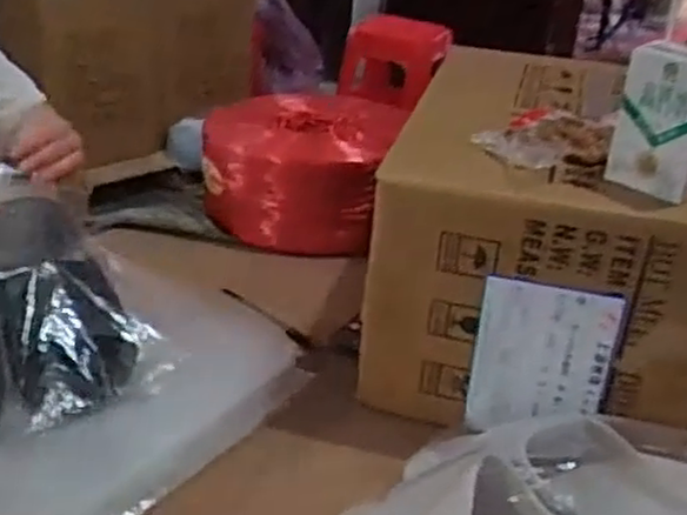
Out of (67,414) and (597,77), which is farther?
(597,77)

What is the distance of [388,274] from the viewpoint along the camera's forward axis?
0.708m

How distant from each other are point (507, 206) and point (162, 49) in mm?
1739

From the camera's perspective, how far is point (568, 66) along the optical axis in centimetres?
91.4

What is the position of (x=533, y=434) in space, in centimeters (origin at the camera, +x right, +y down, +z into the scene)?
(13.4, 12.5, 61.9)

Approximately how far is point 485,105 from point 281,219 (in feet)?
1.126

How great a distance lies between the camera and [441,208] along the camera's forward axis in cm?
67.2

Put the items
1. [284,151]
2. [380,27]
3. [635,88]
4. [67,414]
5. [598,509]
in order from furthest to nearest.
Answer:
[380,27] → [284,151] → [67,414] → [635,88] → [598,509]

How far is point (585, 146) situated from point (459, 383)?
21.9cm

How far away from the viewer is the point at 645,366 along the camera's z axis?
2.317 feet

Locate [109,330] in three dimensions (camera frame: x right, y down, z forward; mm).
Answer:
(-206, 65, 766)

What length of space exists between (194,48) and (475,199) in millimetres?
1725

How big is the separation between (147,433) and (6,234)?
0.858ft

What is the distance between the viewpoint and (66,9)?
82.96 inches

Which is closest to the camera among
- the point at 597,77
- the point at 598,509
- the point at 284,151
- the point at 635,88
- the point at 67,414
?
the point at 598,509

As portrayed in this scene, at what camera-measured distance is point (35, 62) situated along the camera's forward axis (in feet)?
7.038

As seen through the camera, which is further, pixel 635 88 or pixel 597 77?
pixel 597 77

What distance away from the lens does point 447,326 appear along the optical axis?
2.334 feet

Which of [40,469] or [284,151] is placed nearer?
[40,469]

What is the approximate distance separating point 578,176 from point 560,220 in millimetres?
65

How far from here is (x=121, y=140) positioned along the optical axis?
227.3cm

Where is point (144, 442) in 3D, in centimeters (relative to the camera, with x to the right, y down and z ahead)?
(-16.1, 15.0, 70.4)

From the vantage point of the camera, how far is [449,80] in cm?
84.3
